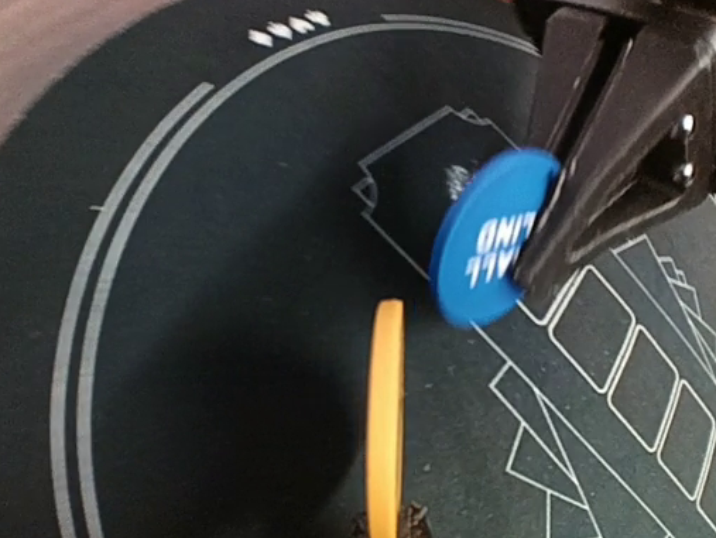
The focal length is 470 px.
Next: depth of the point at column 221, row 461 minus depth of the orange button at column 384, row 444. 3.7 cm
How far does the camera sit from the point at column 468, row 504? 11.8 cm
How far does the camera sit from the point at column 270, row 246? 13.2 cm
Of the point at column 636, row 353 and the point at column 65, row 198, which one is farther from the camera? The point at column 636, row 353
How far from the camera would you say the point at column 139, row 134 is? 13.3 cm
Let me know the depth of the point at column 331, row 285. 13.3 cm
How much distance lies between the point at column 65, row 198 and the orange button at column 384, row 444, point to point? 11.0 cm
